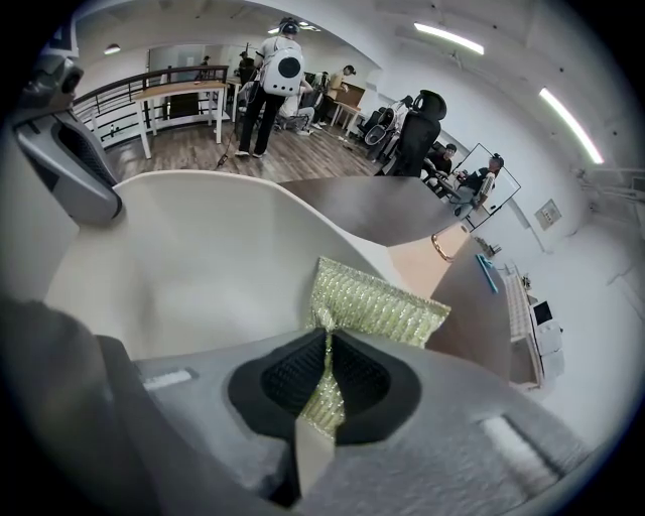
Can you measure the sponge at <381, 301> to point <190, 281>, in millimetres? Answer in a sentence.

I'd say 179 millimetres.

